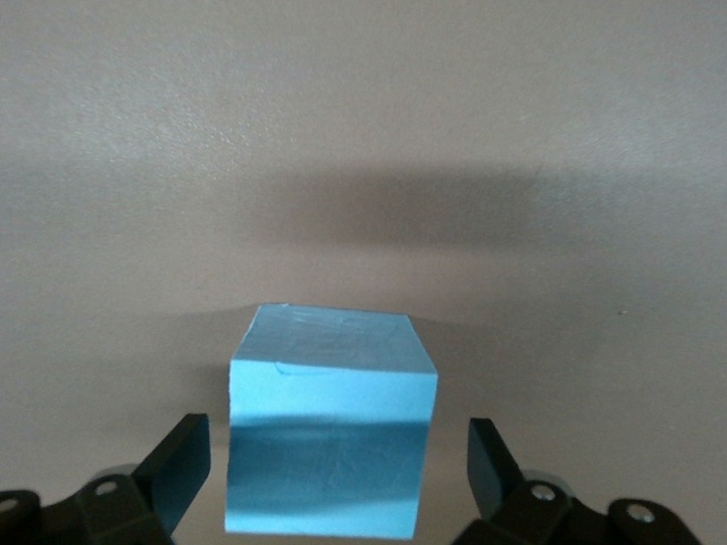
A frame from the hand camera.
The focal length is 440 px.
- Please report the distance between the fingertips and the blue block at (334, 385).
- Approx. 2.1 inches.
